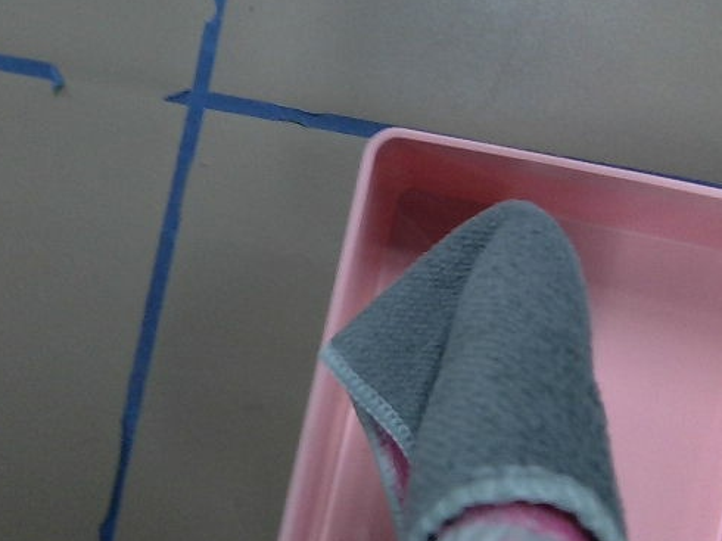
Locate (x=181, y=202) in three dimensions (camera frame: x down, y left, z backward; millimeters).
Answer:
(-40, 105, -409)

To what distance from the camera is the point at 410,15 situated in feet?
1.30

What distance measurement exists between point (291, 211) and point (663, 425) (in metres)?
0.25

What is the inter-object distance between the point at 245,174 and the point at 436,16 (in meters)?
0.14

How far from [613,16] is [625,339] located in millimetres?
186

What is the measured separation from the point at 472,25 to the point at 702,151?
0.15 meters

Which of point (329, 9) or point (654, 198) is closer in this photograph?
point (654, 198)

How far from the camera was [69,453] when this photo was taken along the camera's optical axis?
41.5 centimetres

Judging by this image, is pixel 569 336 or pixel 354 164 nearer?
pixel 569 336

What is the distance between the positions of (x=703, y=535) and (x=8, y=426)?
410mm

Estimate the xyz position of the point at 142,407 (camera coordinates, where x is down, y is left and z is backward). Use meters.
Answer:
(0.081, 0.129, -0.411)

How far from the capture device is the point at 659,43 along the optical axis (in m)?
0.38

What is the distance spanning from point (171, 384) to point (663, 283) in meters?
0.29

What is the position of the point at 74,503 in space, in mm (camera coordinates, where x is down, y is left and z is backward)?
(138, 169, -415)

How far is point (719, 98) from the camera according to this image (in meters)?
0.38

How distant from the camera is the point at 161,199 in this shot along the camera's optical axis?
0.41 metres

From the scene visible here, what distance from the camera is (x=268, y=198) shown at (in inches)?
15.90

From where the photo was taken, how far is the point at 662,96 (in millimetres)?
382

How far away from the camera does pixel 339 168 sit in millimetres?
400

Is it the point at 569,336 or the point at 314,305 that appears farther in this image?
the point at 314,305

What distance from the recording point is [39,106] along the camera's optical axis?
1.372 ft

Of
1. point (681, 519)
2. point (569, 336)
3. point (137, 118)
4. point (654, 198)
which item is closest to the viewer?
point (569, 336)

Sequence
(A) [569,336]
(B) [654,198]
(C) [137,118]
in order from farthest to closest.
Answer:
1. (C) [137,118]
2. (B) [654,198]
3. (A) [569,336]
